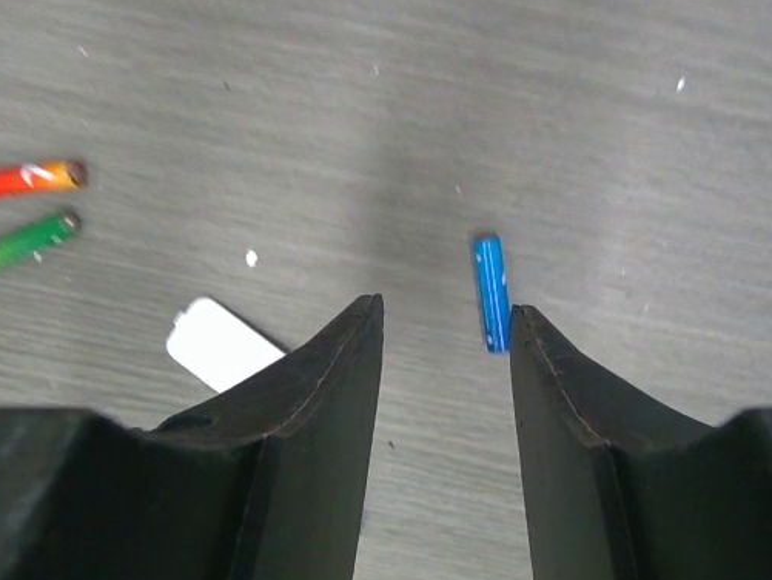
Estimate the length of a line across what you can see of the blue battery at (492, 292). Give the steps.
Real size: about 4.4 cm
Endpoints: (486, 237), (500, 352)
Size in pixels = sqrt((500 - 486)^2 + (352 - 237)^2) = 116 px
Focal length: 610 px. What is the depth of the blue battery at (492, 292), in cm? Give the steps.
Depth = focal length * real size / size in pixels = 610 * 4.4 / 116 = 23.1 cm
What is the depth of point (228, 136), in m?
0.220
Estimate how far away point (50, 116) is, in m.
0.218
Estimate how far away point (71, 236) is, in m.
0.223
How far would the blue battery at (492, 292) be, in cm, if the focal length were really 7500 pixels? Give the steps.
Depth = focal length * real size / size in pixels = 7500 * 4.4 / 116 = 284.5 cm
